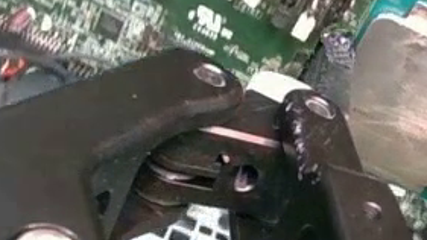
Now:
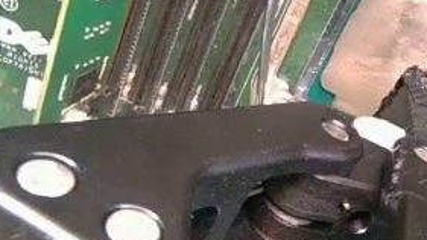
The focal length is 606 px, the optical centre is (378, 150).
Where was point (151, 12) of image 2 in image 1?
out of view
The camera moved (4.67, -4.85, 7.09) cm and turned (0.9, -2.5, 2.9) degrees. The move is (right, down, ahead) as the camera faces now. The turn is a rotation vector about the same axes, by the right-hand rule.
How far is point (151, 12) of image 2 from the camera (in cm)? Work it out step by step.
In image 1: out of view, so can't triangulate
Depth ≈ 16.9 cm
